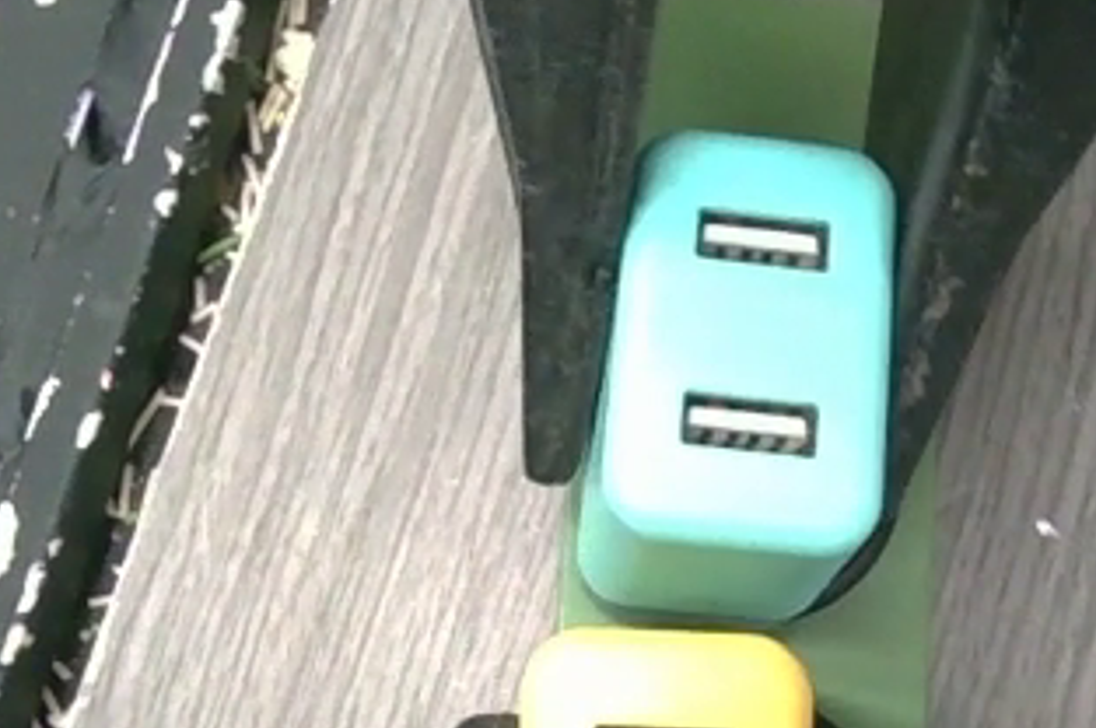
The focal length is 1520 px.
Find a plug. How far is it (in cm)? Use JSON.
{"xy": [740, 453], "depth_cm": 13.6}
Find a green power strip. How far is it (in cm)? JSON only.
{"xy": [761, 54], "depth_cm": 19.7}
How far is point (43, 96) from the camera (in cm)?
23.0
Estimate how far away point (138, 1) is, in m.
0.233
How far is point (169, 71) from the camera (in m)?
0.231
